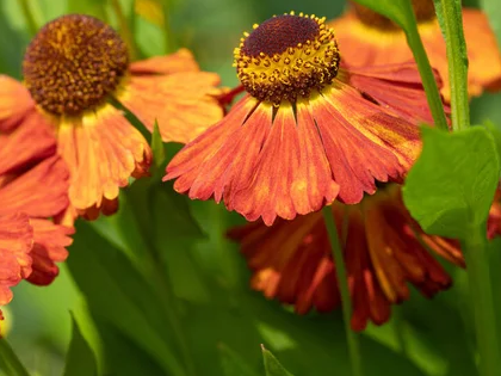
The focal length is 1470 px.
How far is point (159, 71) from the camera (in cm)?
30.1
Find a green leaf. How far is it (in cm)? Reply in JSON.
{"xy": [452, 182], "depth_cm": 23.6}
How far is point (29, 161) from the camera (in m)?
0.30
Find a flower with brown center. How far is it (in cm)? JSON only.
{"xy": [364, 253], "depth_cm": 28.4}
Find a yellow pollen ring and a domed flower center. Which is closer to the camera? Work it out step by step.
Yellow pollen ring: pixel (286, 57), depth ~ 26.7 cm
Domed flower center: pixel (74, 63), depth ~ 29.6 cm
Depths: 26.7 < 29.6
Answer: yellow pollen ring
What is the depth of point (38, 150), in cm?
29.4
